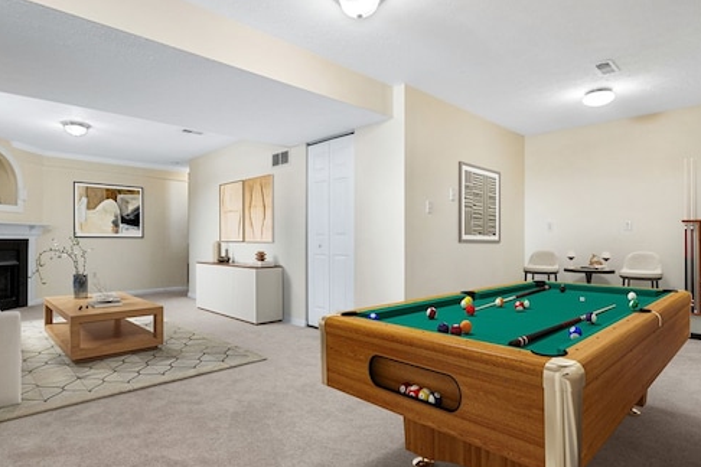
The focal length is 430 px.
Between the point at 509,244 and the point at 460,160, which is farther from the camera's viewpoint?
the point at 509,244

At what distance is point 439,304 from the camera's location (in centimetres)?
228

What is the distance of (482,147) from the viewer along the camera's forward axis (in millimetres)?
5245

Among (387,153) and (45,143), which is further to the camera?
(45,143)

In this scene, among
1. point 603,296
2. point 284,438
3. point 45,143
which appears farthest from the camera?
point 45,143

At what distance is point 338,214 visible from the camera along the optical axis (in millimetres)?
4863

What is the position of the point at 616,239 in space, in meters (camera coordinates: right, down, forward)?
(3.22, 0.08, 5.23)

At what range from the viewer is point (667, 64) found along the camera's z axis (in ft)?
12.0

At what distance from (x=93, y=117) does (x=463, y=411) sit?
5.64 meters

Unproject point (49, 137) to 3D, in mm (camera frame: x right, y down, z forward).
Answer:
(-4448, -1418, 6211)

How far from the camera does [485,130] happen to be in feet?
17.4

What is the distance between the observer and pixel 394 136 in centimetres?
420

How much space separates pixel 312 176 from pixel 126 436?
11.7 ft

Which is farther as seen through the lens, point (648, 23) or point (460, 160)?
point (460, 160)

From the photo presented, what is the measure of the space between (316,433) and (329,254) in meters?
2.79

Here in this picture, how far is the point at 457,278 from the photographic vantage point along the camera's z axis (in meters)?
4.76

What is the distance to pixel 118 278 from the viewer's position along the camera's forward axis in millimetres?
7847

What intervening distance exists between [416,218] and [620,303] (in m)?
2.07

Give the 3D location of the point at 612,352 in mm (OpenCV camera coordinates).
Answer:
(801, 365, 1319)

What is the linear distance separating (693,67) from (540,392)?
13.2 ft

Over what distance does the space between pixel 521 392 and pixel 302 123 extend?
379 centimetres

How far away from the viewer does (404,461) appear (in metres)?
2.03

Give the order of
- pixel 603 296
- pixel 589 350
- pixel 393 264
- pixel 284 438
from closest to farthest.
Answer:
1. pixel 589 350
2. pixel 284 438
3. pixel 603 296
4. pixel 393 264
